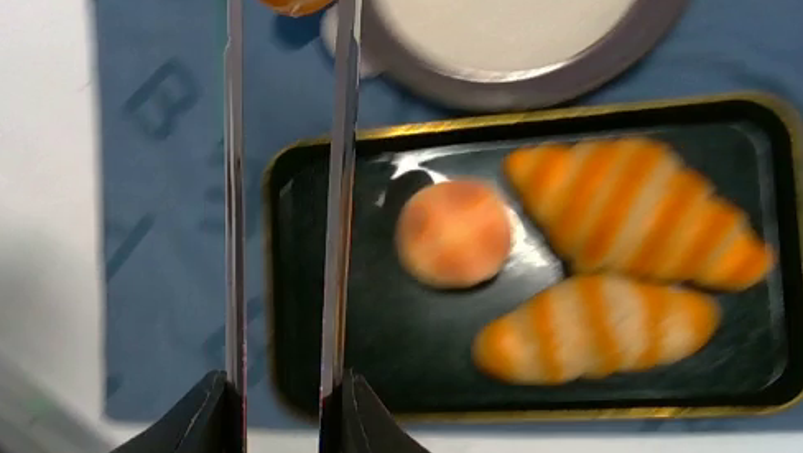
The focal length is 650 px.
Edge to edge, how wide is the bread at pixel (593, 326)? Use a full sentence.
The bread at pixel (593, 326) is roughly 5.8 centimeters across.
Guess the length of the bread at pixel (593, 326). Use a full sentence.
In real life, the bread at pixel (593, 326) is about 13.5 centimeters long.
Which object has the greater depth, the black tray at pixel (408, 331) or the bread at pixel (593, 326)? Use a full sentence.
For the black tray at pixel (408, 331) versus the bread at pixel (593, 326), the deeper object is the black tray.
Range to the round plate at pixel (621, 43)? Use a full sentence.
The depth of the round plate at pixel (621, 43) is 37.8 centimeters.
